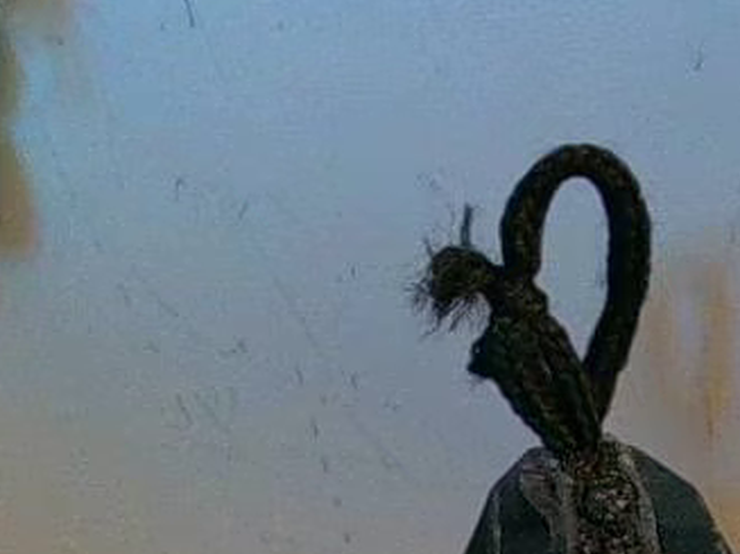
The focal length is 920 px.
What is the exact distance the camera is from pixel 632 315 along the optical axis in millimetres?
107

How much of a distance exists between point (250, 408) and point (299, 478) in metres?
0.018

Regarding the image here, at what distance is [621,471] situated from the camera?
8.8 centimetres

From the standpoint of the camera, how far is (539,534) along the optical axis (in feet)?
0.272

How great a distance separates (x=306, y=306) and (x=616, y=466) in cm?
8.7

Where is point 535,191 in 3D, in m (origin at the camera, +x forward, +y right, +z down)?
(0.113, 0.021, -0.011)

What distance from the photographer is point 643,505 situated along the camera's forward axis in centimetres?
8.4

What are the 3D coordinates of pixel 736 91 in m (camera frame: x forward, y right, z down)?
(0.110, 0.045, -0.023)

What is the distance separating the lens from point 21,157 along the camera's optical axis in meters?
0.190

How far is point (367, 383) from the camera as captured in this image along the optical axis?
16.6cm

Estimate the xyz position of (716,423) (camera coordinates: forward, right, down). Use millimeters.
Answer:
(125, 50, 21)

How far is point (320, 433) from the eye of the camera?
0.592 feet

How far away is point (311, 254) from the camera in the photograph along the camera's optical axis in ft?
0.528

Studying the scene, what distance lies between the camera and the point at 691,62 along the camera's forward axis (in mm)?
112
